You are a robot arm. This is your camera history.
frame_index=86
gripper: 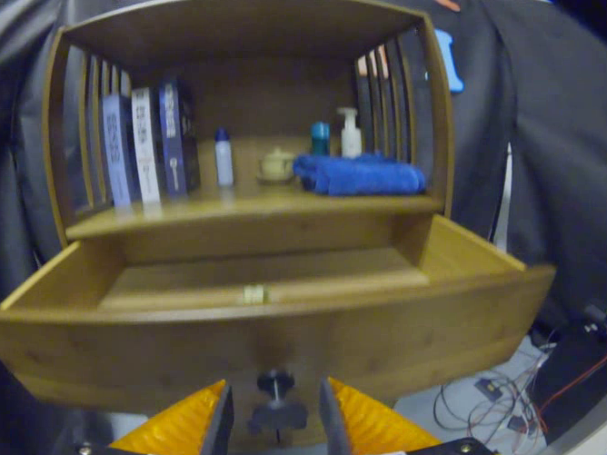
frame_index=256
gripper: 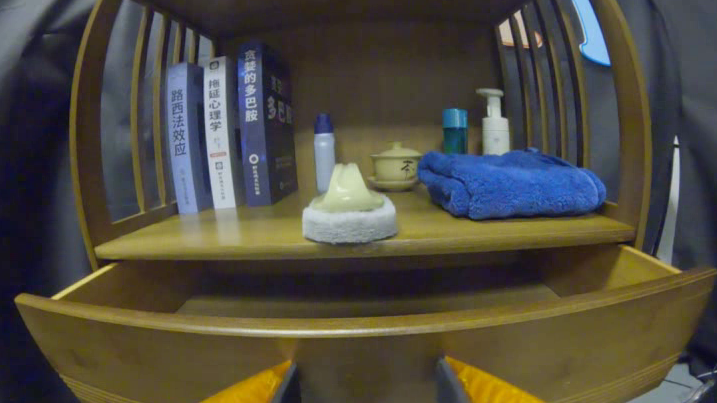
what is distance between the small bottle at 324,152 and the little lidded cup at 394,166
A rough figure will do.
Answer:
About 105 mm.
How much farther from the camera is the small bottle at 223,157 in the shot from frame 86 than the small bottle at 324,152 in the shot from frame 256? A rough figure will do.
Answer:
88 mm.
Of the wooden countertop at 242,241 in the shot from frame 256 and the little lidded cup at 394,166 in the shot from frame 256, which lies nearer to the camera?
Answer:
The wooden countertop.
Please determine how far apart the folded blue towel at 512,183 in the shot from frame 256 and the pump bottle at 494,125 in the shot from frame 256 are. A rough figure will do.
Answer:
About 249 mm.
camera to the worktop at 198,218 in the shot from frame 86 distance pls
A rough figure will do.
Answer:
About 348 mm.
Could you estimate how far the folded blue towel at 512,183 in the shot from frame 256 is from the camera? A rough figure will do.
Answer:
About 271 mm.
